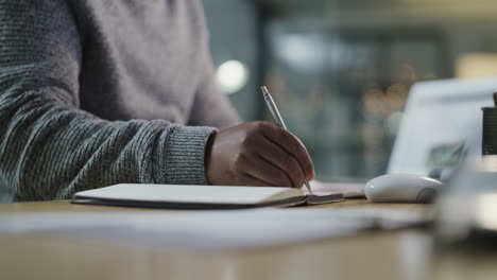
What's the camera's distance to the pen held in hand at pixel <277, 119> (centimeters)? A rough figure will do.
about 95cm
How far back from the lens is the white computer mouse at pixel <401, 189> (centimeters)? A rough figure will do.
about 85cm
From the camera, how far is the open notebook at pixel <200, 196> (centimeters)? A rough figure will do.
about 76cm
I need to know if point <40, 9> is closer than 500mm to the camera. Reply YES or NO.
NO
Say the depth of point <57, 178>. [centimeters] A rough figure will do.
about 101cm
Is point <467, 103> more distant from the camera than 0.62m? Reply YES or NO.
YES
